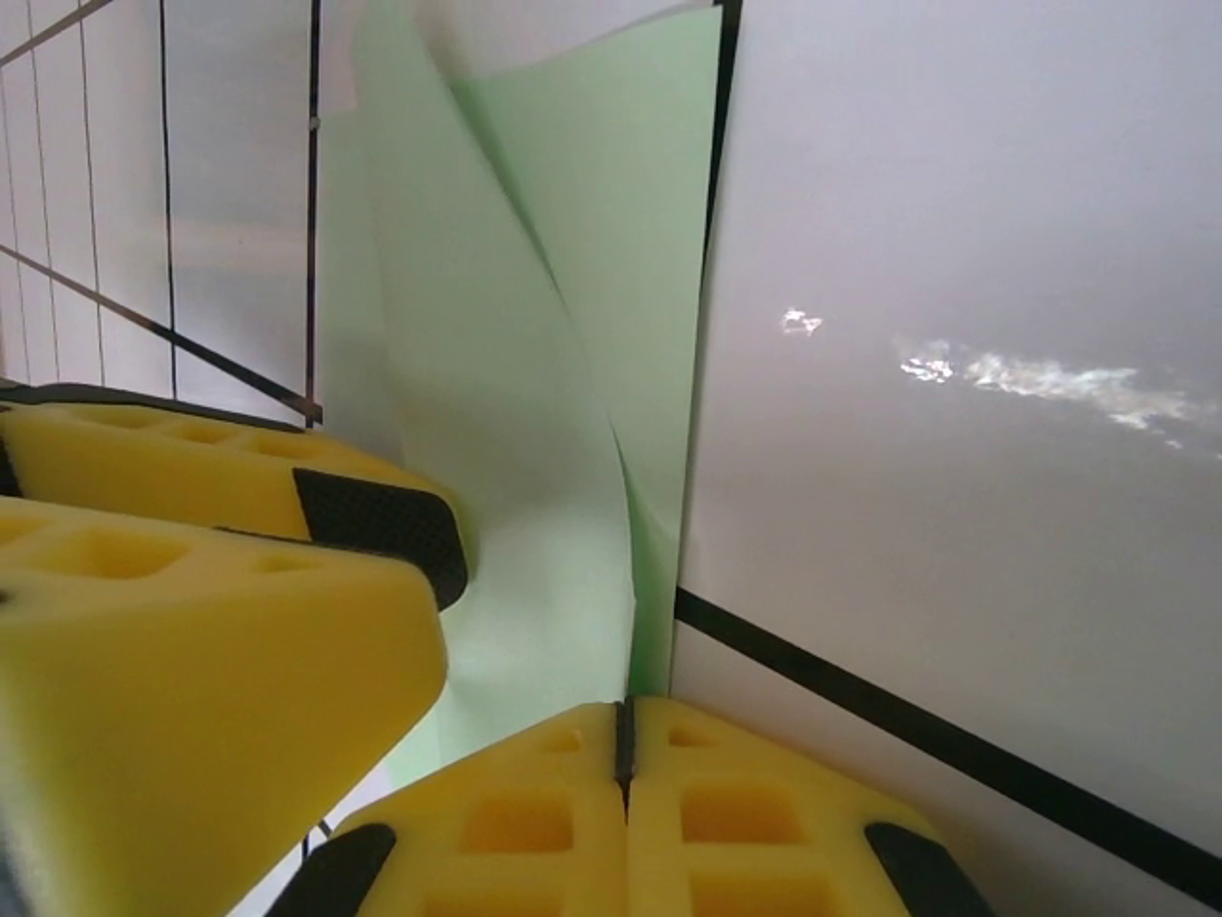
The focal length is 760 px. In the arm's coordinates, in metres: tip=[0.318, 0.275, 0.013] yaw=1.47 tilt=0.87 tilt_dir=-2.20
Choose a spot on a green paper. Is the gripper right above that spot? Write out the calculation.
Green paper: pixel (596, 134)
Where the gripper would land: (627, 745)
Gap right in the picture: about -0.003 m
Gap up in the picture: about 0.074 m
Picture right, in the arm's axes = (cos(yaw), sin(yaw)) = (cos(1.47), sin(1.47)) = (0.101, 0.995)
Picture up, in the arm's axes = (-sin(yaw), cos(yaw)) = (-0.995, 0.101)
Move = gap right * picture right + gap up * picture up = -0.003 * (0.101, 0.995) + 0.074 * (-0.995, 0.101) = (-0.074, 0.004) m
Goal = tip + move = (0.318, 0.275) + (-0.074, 0.004) = (0.244, 0.279) m
Length of the move = sqrt((-0.074)^2 + 0.004^2) = 0.074 m
Lined up (within 0.02 m)? 0.074 >= 0.02, so no
